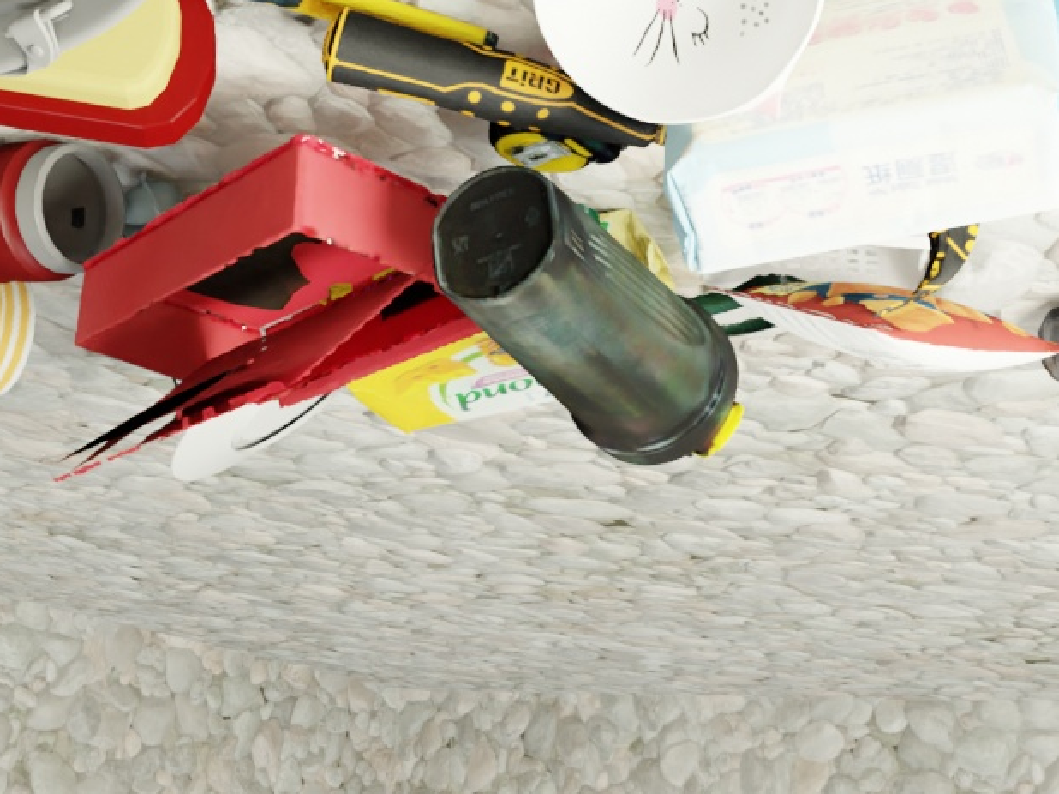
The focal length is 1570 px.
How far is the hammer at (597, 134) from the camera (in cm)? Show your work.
Opposite edges: (323, 38), (950, 275)
True size across the view ≈ 31.4 cm
Size in pixels = sqrt((950 - 323)^2 + (275 - 38)^2) = 670 px
Depth = focal length * true size / size in pixels = 1570 * 31.4 / 670 = 73.6 cm
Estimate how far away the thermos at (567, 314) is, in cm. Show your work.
Opposite edges: (459, 186), (717, 446)
True size across the view ≈ 18.6 cm
Size in pixels = sqrt((717 - 459)^2 + (446 - 186)^2) = 366 px
Depth = focal length * true size / size in pixels = 1570 * 18.6 / 366 = 79.8 cm
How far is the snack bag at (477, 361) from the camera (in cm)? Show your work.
Opposite edges: (385, 422), (652, 235)
True size across the view ≈ 20.7 cm
Size in pixels = sqrt((652 - 385)^2 + (422 - 235)^2) = 326 px
Depth = focal length * true size / size in pixels = 1570 * 20.7 / 326 = 99.7 cm
